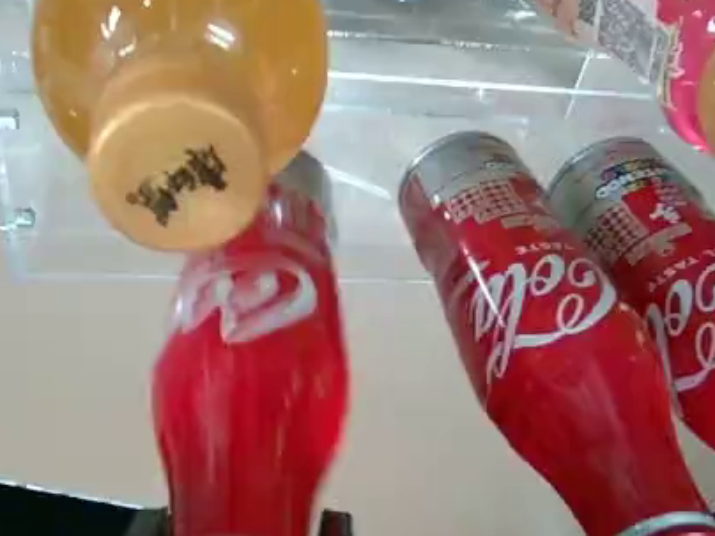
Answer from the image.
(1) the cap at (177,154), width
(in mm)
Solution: Probably around 28 mm.
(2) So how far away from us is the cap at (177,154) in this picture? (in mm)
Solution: Looks like 108 mm.
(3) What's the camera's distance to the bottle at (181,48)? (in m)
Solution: Looks like 0.114 m.
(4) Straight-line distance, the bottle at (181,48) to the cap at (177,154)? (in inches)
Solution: That's roughly 0.8 in.
